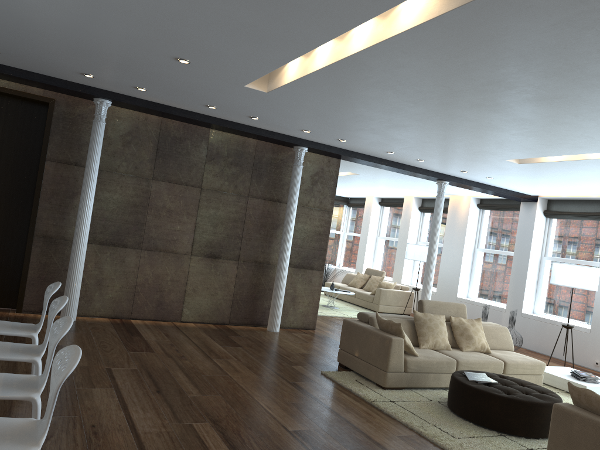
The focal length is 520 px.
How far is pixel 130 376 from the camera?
4.83 m

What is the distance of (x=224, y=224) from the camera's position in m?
7.89

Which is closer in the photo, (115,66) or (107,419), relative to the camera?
(107,419)

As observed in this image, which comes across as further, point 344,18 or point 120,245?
point 120,245

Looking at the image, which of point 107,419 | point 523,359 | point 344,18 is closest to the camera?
point 344,18

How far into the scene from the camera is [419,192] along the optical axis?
1262cm

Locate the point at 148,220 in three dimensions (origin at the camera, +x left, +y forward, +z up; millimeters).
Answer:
(2149, 7373, 71)

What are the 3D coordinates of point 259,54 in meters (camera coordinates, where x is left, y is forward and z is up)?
(0.35, 4.41, 1.45)

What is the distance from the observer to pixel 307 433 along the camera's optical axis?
4093 mm

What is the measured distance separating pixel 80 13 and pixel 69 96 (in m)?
3.05

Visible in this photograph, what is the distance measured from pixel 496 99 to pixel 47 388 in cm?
455

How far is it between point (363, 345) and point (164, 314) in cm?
311

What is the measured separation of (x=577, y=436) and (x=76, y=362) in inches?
132

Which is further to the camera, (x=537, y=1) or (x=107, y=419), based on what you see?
(x=107, y=419)

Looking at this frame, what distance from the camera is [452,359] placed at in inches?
238

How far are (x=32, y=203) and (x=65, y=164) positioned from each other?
2.28ft

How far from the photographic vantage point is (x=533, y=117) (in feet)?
16.5

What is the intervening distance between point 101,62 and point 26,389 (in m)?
3.60

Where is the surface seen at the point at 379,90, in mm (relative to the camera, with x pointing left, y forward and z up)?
(-755, 4904, 1269)

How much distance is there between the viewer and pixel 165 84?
587cm

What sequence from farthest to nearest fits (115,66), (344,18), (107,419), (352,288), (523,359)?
(352,288)
(523,359)
(115,66)
(107,419)
(344,18)

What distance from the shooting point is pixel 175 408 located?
420 cm

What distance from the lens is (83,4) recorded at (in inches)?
153
